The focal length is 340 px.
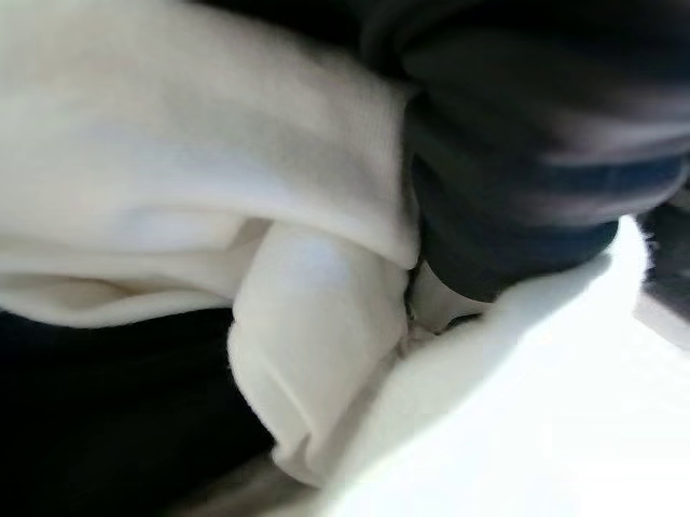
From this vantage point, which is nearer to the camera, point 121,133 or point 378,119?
point 378,119

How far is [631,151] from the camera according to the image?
64mm

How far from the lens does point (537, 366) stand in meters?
0.09

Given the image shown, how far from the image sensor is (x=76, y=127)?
3.51 inches

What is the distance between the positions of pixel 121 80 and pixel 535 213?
10.7cm

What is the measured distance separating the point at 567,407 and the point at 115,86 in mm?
143

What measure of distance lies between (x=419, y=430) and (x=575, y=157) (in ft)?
0.26

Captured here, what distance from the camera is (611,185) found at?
2.69 inches

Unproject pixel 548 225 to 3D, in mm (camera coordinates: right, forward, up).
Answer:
(44, 77, 12)

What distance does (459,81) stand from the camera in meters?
0.07

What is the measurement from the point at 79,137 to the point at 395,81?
0.289 ft

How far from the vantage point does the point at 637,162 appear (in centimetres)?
6.7

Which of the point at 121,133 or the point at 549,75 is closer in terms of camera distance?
the point at 549,75

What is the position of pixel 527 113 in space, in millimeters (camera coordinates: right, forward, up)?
(32, 62, 30)

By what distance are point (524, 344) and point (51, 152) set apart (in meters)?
0.14

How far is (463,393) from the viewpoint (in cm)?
9.5

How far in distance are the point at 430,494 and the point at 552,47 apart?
120 mm

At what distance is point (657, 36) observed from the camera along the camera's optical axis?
46mm

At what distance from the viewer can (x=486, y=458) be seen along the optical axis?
0.11m

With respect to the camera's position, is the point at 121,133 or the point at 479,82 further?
the point at 121,133

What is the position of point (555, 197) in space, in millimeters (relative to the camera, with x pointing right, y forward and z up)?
(42, 70, 17)
